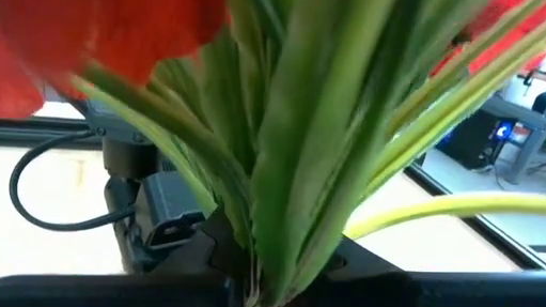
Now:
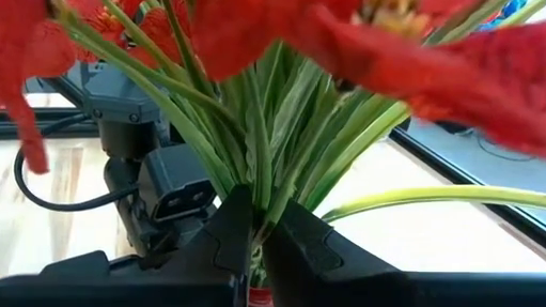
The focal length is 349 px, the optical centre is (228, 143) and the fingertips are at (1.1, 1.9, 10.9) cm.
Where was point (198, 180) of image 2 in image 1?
[195, 210]
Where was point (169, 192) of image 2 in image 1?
[165, 220]
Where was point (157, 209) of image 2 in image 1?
[152, 237]
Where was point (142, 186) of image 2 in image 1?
[139, 210]
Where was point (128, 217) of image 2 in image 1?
[123, 240]
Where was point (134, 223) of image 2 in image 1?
[128, 247]
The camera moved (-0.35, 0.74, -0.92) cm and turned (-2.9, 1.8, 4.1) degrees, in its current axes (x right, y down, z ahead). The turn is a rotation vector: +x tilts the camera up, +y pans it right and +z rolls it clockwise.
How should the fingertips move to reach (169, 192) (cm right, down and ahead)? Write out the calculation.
Match in image 1: (165, 220)
Lens distortion: small
With the camera's turn undone = (165, 220) rotated by (2.9, -1.8, -4.1) degrees = (159, 207)
Disparity in y = 207 − 192 = 15 px
Pixels from centre = 207 − 143 = 64 px
Depth = (focal length × move down − pixels from centre × move ahead) / disparity = (349 × 0.74 − 64 × (-0.92)) / 15 = (258.26 − (-58.88)) / 15 = 317.14 / 15 = 21.1 cm
Right of the camera = (x − centre x) × depth / focal length = (169 − 228) × 21.1 / 349 = -3.6 cm
Down from the camera = (y − centre y) × depth / focal length = (192 − 143) × 21.1 / 349 = 3.0 cm
From the fingertips = (right, down, depth) − fingertips = (-3.6, 3.0, 21.1) − (1.1, 1.9, 10.9) = (-4.7, 1.1, 10.2) cm
Between the fingers? no
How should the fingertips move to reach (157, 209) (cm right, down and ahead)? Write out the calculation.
Match in image 1: (152, 237)
Lens distortion: small
With the camera's turn undone = (152, 237) rotated by (2.9, -1.8, -4.1) degrees = (148, 224)
Disparity in y = 224 − 209 = 15 px
Pixels from centre = 224 − 143 = 81 px
Depth = (focal length × move down − pixels from centre × move ahead) / disparity = (349 × 0.74 − 81 × (-0.92)) / 15 = (258.26 − (-74.52)) / 15 = 332.78 / 15 = 22.2 cm
Right of the camera = (x − centre x) × depth / focal length = (157 − 228) × 22.2 / 349 = -4.5 cm
Down from the camera = (y − centre y) × depth / focal length = (209 − 143) × 22.2 / 349 = 4.2 cm
From the fingertips = (right, down, depth) − fingertips = (-4.5, 4.2, 22.2) − (1.1, 1.9, 10.9) = (-5.6, 2.3, 11.3) cm
Between the fingers? no
